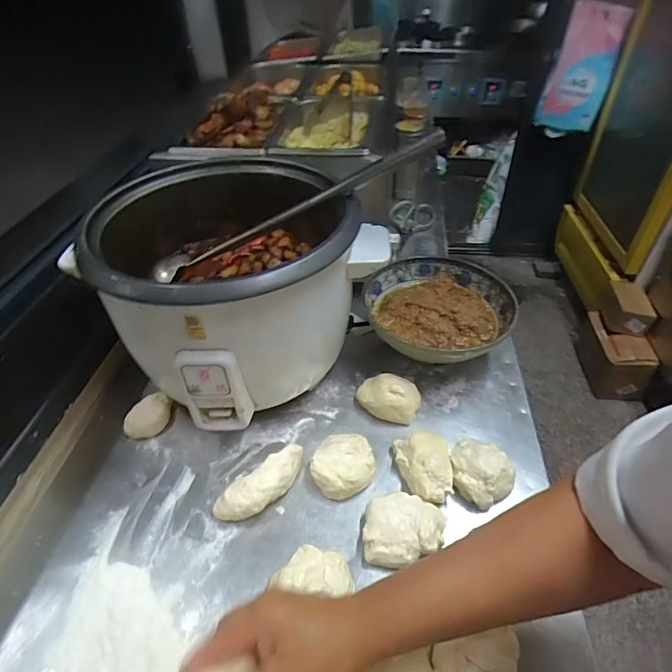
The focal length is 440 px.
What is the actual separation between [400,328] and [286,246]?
0.207m

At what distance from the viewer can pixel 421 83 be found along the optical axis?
7.898 feet

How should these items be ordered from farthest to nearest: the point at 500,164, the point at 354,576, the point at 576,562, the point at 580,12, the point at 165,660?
the point at 500,164 > the point at 580,12 > the point at 354,576 > the point at 165,660 > the point at 576,562

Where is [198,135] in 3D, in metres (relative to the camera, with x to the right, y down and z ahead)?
(-0.216, -0.314, 0.697)

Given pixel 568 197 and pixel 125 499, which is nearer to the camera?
pixel 125 499

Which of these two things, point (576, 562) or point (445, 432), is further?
point (445, 432)

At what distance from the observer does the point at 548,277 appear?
2314 mm

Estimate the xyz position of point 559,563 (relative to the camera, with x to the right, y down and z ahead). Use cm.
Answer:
(15.5, 15.8, 30.8)

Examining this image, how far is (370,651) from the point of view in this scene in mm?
304

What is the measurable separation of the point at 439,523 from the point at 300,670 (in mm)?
227

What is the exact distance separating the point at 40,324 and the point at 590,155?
7.362 ft

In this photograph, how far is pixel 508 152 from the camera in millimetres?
2458

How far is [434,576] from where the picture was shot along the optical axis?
319 mm

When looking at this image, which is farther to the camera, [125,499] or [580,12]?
[580,12]

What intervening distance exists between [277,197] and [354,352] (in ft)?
0.867

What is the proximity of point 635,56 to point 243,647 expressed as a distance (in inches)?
85.37

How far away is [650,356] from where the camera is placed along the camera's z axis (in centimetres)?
153.9

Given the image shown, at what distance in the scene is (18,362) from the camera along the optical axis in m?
0.571

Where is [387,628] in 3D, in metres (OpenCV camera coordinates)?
(0.036, 0.203, 0.308)

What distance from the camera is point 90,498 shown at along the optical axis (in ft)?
1.745

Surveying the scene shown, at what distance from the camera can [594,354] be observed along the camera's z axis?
5.653 feet

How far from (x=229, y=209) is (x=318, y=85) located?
465 millimetres

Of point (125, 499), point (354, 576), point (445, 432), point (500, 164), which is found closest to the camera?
point (354, 576)
